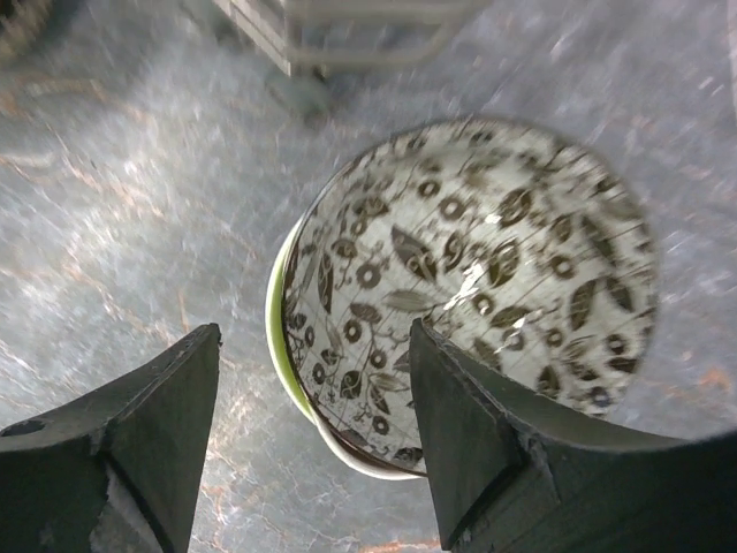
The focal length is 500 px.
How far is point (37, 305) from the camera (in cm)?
24.7
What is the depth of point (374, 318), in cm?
19.1
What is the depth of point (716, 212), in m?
0.253
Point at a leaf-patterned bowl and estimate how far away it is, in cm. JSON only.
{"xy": [475, 233], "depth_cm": 18.9}
